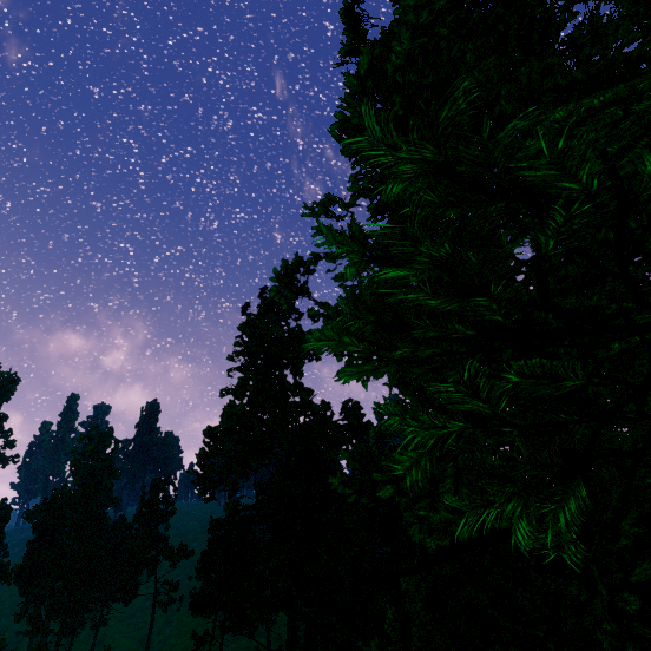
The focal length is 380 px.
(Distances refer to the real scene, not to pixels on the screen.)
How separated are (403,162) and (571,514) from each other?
1.82 metres

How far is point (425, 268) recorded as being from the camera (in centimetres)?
191

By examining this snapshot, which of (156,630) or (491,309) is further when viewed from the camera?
(156,630)

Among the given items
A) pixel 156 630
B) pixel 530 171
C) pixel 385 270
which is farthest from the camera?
pixel 156 630

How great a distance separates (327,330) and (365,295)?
0.58m

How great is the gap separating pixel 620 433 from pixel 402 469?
144 inches

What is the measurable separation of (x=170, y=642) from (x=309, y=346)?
3638 inches

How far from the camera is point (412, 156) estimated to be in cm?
177

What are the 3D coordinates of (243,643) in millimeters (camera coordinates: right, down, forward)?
(-14903, 57411, 67414)

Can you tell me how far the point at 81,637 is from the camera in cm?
7185

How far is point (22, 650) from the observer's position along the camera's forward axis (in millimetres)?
68971

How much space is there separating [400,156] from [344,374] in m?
1.68

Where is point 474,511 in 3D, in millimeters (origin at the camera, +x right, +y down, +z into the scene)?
(692, 866, 1791)

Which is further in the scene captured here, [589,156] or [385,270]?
[385,270]

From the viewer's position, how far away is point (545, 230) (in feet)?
6.06

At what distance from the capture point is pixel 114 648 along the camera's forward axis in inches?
2684

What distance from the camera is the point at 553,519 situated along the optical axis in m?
1.80

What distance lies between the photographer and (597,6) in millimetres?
16707

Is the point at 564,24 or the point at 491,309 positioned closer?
the point at 491,309

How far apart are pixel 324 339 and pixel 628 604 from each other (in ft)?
14.7

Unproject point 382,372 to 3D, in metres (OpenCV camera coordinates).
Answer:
(0.43, 0.35, 2.89)

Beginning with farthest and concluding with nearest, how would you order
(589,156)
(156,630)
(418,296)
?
(156,630) → (418,296) → (589,156)

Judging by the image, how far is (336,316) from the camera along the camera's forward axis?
722cm
